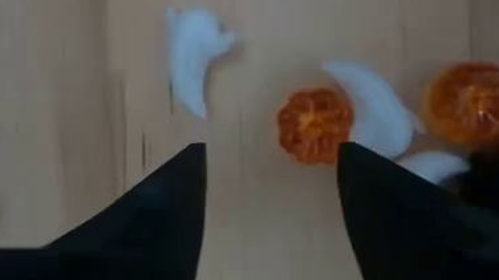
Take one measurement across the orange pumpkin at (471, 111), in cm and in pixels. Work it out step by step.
True size ≈ 2.4 cm
Edges: (471, 63), (471, 145)
Apparent size = 145 − 63 = 82 px
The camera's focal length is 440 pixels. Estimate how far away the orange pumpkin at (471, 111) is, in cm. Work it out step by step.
Distance = focal length × true size / apparent size = 440 × 2.4 / 82 = 12.9 cm
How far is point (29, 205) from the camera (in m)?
0.148
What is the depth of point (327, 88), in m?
0.134
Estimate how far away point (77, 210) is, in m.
0.146
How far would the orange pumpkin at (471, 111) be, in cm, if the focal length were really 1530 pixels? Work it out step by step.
Distance = focal length × true size / apparent size = 1530 × 2.4 / 82 = 44.8 cm
